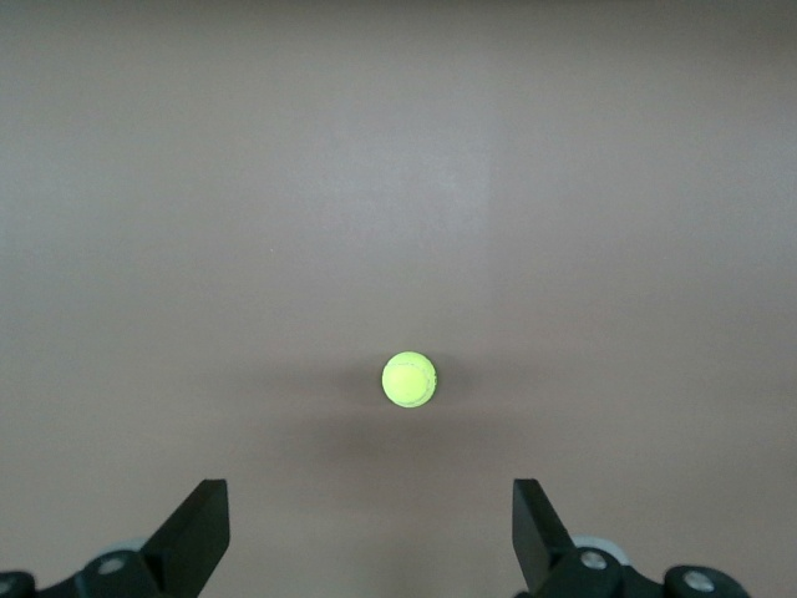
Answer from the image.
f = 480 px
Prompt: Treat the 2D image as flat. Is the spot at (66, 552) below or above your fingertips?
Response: Below.

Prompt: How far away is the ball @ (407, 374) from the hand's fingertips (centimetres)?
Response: 39.7 cm.

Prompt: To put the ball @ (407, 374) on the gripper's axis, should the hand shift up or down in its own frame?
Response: Down.

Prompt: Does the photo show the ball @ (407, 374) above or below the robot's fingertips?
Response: Above.

